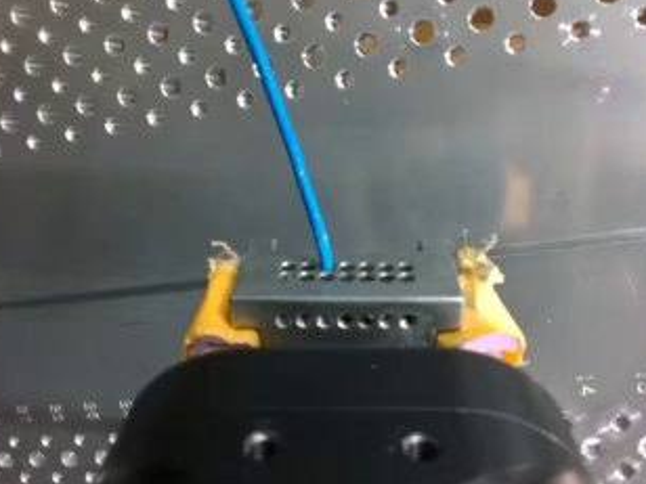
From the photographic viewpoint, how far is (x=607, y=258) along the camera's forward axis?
21.6 cm

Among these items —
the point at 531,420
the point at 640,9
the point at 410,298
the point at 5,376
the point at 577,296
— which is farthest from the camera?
the point at 5,376

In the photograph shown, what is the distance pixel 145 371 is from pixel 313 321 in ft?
0.63

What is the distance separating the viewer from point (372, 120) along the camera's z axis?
0.23 m

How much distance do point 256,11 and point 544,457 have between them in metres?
0.20

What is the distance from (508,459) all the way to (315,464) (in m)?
0.02

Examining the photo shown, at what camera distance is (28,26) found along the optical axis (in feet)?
0.86

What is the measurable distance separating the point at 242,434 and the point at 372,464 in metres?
0.02

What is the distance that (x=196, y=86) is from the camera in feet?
0.81

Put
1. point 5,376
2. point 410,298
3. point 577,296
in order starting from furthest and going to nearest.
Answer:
point 5,376 → point 577,296 → point 410,298

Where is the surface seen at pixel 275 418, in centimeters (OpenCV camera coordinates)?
(-0.6, 2.2, 7.8)

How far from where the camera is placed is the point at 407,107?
225mm

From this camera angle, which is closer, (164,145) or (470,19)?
(470,19)

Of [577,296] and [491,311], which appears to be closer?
[491,311]

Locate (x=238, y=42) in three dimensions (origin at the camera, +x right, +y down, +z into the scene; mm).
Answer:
(-32, -75, 238)

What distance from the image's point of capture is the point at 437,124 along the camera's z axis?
8.79 inches

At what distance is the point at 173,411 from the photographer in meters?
0.08

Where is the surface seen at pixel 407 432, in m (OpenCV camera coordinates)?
(0.010, 0.023, 0.076)

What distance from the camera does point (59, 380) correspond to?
30.2 centimetres

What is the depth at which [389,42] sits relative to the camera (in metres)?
0.22

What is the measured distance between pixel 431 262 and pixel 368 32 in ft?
0.41

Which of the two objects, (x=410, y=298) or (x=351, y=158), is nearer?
(x=410, y=298)

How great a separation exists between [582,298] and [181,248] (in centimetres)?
15.9
